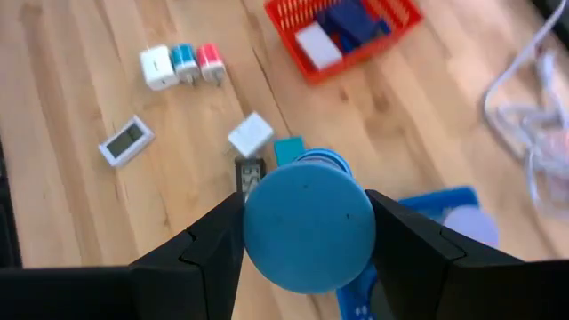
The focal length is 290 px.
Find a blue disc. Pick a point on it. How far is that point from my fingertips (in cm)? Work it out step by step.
Where the fingertips would meet: pixel (311, 206), depth ≈ 10.9 cm
Blue disc: pixel (308, 220), depth ≈ 9.2 cm
Ahead = object depth - fingertip depth = 9.2 - 10.9 = -1.7 cm
Right of the fingertips ≈ -0.2 cm
Down from the fingertips ≈ 0.2 cm
Straight-line distance = √(ahead² + right² + down²) = √((-1.7)² + (-0.2)² + 0.2²) = 1.7 cm
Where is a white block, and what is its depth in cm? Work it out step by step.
Position in the image: (316, 44)
Opposite edges: (307, 54), (329, 39)
Apparent size = √((329 - 307)² + (54 - 39)²) = 27 px
Real size ≈ 3.4 cm
Distance from the camera = focal length · real size / apparent size = 290 · 3.4 / 27 = 36.5 cm
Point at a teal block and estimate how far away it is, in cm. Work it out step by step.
Position in the image: (289, 147)
Opposite edges: (276, 153), (303, 147)
Apparent size = √((303 - 276)² + (153 - 147)²) = 28 px
Real size ≈ 3.4 cm
Distance from the camera = focal length · real size / apparent size = 290 · 3.4 / 28 = 35.2 cm
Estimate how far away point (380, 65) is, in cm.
37.5
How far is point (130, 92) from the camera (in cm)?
38.9
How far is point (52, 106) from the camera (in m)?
0.392
